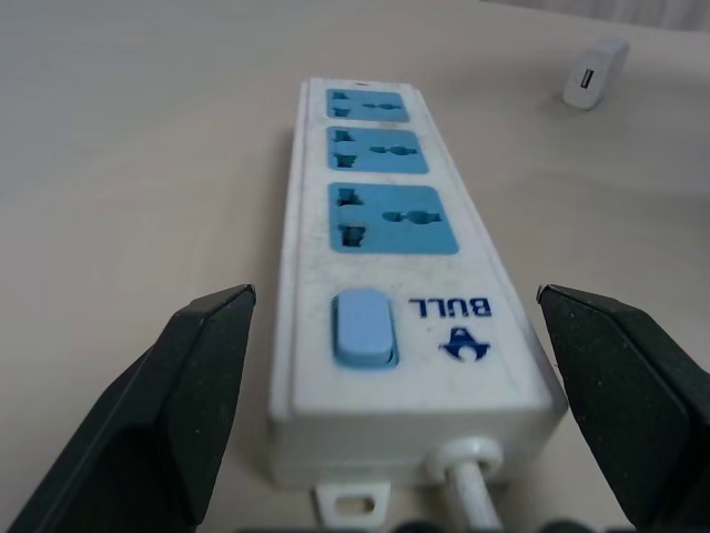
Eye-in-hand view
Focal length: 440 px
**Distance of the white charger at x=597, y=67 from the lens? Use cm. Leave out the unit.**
26.8

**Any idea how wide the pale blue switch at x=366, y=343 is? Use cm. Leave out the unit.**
1.2

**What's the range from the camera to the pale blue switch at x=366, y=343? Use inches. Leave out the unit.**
3.3

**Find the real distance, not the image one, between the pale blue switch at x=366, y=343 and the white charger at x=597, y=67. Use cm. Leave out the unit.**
27.4

